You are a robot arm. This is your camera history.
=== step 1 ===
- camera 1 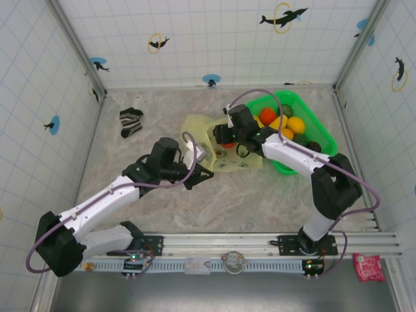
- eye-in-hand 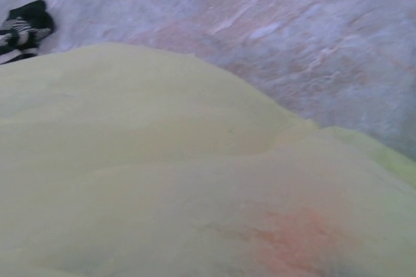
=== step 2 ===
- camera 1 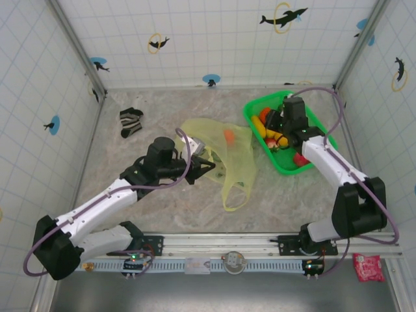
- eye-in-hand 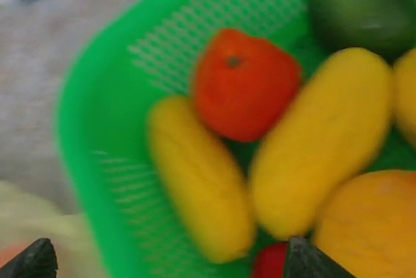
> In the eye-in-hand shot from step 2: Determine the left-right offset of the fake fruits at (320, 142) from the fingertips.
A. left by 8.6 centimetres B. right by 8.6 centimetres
B. right by 8.6 centimetres
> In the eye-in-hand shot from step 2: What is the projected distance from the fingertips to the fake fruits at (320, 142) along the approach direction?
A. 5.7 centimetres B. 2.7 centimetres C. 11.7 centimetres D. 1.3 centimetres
C. 11.7 centimetres
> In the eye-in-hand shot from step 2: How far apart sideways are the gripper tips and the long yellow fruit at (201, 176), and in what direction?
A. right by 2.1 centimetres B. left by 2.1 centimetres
A. right by 2.1 centimetres
